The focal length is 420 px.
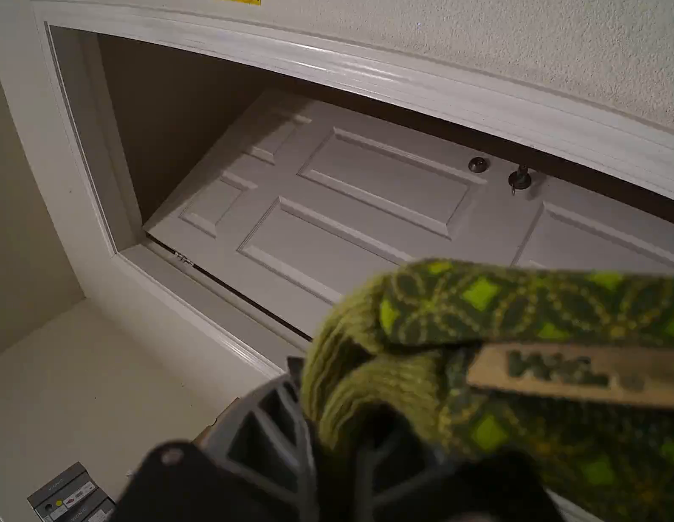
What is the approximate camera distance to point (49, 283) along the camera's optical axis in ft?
6.16

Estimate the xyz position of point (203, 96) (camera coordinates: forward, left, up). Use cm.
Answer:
(151.8, 50.2, 62.3)

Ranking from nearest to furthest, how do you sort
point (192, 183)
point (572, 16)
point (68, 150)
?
1. point (572, 16)
2. point (68, 150)
3. point (192, 183)

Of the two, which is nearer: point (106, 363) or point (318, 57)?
point (318, 57)

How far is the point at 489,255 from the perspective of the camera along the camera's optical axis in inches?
46.17

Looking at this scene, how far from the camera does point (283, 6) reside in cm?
53.9

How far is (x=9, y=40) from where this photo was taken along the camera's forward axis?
1149 mm

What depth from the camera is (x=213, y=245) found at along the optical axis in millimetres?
1399

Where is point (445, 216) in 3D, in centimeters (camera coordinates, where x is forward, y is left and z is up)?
(126.1, -33.5, 13.9)

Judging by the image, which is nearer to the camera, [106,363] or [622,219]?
[622,219]

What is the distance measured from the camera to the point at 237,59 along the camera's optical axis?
633mm

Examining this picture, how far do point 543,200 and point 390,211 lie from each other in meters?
0.46

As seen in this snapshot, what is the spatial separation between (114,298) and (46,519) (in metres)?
0.93

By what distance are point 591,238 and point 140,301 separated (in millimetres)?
1556

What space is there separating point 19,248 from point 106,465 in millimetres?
1025

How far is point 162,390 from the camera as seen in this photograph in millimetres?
1717

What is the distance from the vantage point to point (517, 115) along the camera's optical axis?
427 millimetres

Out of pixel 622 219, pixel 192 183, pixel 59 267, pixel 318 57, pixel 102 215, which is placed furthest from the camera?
pixel 59 267

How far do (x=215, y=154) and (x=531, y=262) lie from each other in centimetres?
119.7

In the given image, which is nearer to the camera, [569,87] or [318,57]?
[569,87]

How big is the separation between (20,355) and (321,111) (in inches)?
71.93

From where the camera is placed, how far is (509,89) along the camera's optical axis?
0.42 metres

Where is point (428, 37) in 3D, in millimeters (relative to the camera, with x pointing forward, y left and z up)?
(450, -104, 253)
